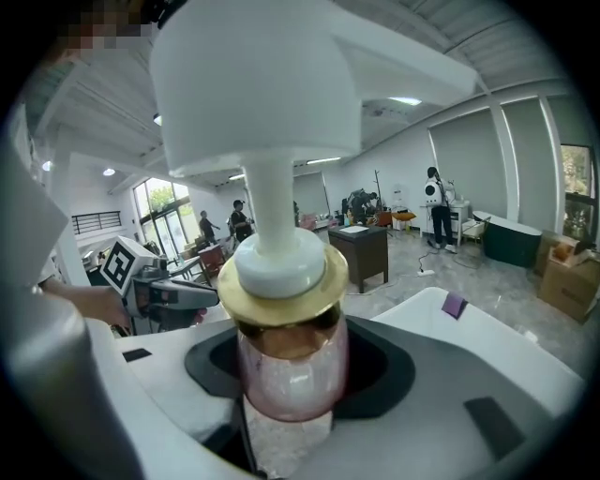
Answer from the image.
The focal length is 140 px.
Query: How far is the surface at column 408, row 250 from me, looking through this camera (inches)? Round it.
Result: 99 inches.
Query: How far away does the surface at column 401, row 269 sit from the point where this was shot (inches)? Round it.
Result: 78 inches.
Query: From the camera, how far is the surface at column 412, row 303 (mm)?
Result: 667 millimetres.
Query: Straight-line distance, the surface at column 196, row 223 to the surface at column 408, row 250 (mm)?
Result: 7131 millimetres.
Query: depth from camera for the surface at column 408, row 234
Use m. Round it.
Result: 3.36 metres.
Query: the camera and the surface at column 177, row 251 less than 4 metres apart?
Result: No.
